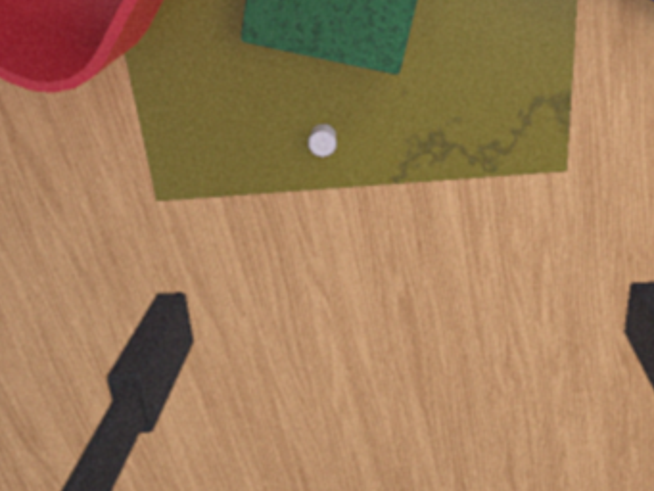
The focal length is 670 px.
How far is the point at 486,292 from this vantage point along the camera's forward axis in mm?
454

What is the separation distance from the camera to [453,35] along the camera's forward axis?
1.208 ft

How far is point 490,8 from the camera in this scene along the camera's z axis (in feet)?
1.18

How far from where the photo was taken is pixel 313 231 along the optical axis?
0.43 metres

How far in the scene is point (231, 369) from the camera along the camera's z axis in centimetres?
48.9

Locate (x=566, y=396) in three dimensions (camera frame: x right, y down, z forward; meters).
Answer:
(0.181, 0.112, 0.498)

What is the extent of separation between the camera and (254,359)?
1.591 ft

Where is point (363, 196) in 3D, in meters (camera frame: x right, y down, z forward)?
(0.024, -0.031, 0.421)

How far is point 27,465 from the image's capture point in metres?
0.54

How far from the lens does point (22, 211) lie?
0.43m
